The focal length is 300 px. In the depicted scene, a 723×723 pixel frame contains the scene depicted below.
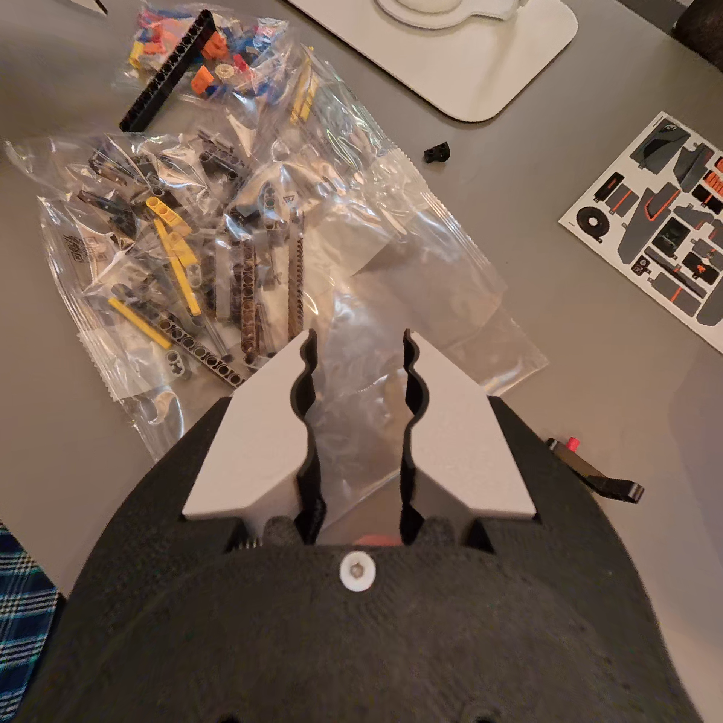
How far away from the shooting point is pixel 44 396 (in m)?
0.157

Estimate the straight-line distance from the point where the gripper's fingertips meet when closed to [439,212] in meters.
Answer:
0.109

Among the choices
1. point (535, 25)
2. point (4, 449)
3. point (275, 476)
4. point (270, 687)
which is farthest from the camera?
point (535, 25)

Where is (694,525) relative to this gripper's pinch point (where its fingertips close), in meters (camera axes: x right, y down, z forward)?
(0.180, 0.104, 0.012)

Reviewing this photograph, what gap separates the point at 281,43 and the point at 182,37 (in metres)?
0.068

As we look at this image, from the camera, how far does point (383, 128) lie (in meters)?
0.216

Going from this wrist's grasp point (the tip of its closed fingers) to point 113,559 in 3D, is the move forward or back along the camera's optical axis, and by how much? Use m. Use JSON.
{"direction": "back", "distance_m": 0.099}

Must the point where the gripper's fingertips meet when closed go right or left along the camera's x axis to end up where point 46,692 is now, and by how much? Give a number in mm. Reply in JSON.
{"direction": "left", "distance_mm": 43}

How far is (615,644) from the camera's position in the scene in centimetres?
4.5

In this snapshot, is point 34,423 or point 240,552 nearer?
point 240,552

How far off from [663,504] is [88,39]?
47.5cm

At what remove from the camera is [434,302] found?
0.611 ft

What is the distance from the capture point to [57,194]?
18.4cm

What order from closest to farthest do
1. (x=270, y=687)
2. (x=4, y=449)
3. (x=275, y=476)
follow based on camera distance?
(x=270, y=687)
(x=275, y=476)
(x=4, y=449)

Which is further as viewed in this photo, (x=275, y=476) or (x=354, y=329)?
(x=354, y=329)

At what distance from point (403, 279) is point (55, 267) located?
199 mm

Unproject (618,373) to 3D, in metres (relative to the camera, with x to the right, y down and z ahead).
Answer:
(0.155, 0.007, 0.183)

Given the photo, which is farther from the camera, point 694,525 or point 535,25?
point 535,25

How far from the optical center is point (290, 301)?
0.176m

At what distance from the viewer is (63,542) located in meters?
0.142

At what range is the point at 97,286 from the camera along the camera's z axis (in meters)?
0.172

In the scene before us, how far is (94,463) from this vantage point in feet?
0.497

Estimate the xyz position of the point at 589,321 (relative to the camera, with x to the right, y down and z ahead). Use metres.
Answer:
(0.143, -0.025, 0.191)

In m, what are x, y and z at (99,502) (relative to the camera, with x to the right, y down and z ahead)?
(-0.128, 0.069, 0.148)

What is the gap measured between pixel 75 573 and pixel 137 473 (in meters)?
0.047

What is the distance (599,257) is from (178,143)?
28.9 cm

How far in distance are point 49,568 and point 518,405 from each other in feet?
0.807
